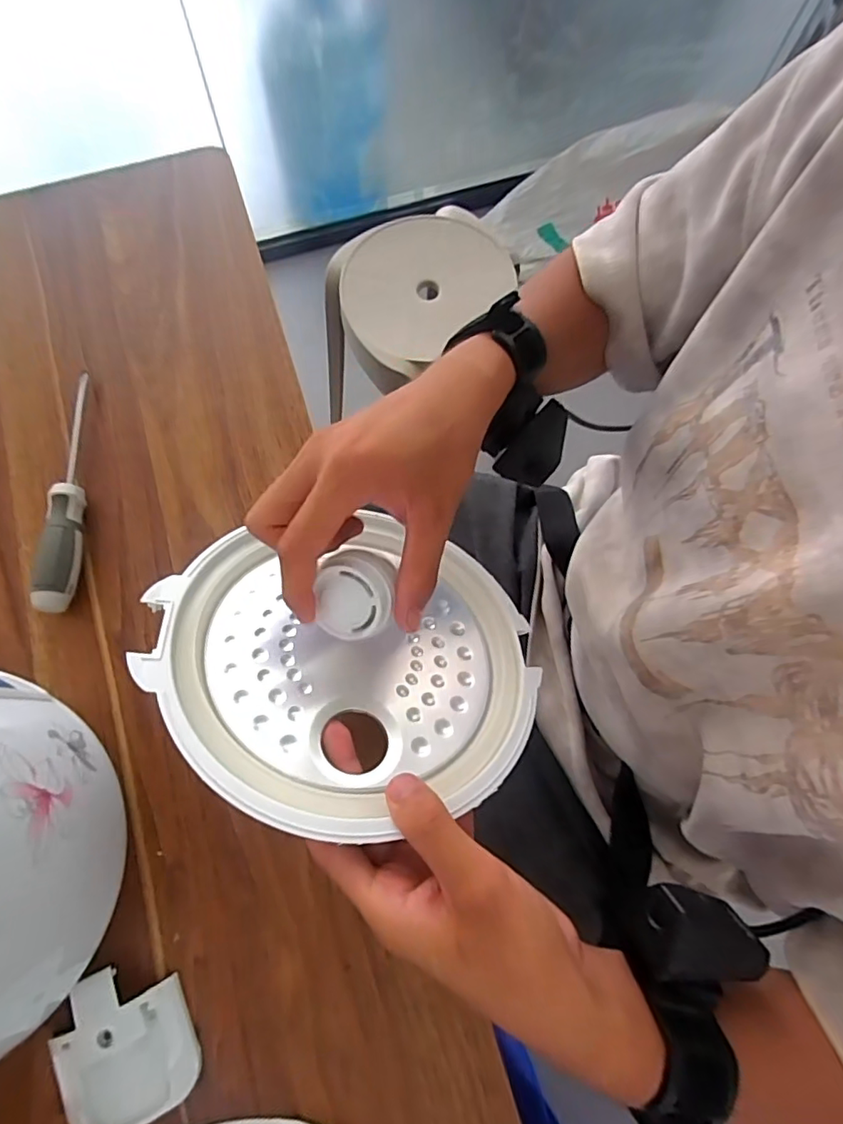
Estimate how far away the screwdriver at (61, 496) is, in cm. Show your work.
Opposite edges: (88, 374), (39, 612)
True size across the line of sight: about 17.0 cm
Size in pixels = sqrt((88 - 39)^2 + (612 - 374)^2) = 243 px
Focal length: about 560 px
Distance from the camera = focal length * true size / size in pixels = 560 * 17.0 / 243 = 39.2 cm
